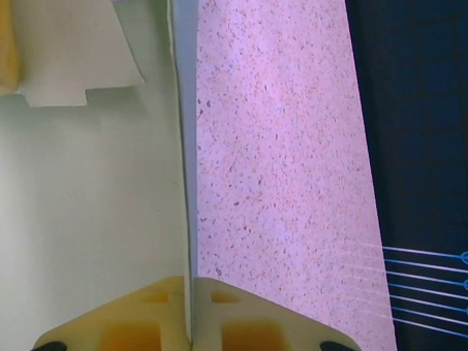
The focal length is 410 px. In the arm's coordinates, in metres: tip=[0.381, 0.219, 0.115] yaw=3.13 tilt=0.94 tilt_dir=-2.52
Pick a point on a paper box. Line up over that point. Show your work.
Paper box: pixel (60, 236)
Going straight down, the gripper lands at: (16, 247)
Error right in the image ≈ 0.014 m
Error up in the image ≈ 0.003 m
Image right, in the arm's axes = (cos(yaw), sin(yaw)) = (cos(3.13), sin(3.13)) = (-1.000, 0.012)
Image up, in the arm's axes = (-sin(yaw), cos(yaw)) = (-0.012, -1.000)
Move = error right * image right + error up * image up = 0.014 * (-1.000, 0.012) + 0.003 * (-0.012, -1.000) = (-0.014, -0.003) m
Target = tip + move = (0.381, 0.219) + (-0.014, -0.003) = (0.367, 0.216) m
Distance to move = sqrt((-0.014)^2 + (-0.003)^2) = 0.014 m
Already lined up (within 0.02 m)? 0.014 < 0.02, so yes
